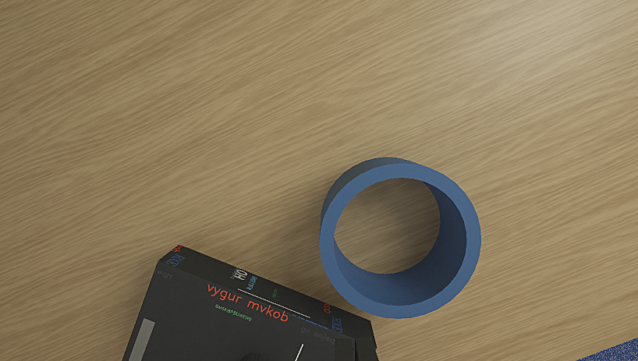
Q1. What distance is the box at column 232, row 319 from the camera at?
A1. That's 23.0 cm.

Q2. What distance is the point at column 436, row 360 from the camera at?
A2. That's 27.0 cm.

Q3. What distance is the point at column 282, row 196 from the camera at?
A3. That's 25.5 cm.

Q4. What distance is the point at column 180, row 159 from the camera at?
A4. That's 25.2 cm.

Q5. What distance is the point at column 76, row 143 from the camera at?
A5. That's 25.2 cm.

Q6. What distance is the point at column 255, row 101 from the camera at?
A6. That's 24.6 cm.

